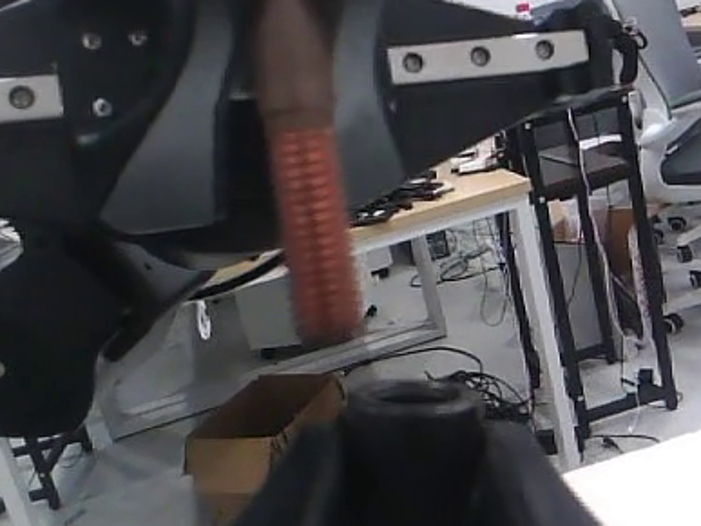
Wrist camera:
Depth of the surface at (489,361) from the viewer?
2.77 metres
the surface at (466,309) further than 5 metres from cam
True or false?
false
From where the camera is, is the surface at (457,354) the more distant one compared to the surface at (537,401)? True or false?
true
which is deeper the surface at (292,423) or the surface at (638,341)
the surface at (638,341)
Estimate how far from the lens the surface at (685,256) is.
3.08 metres
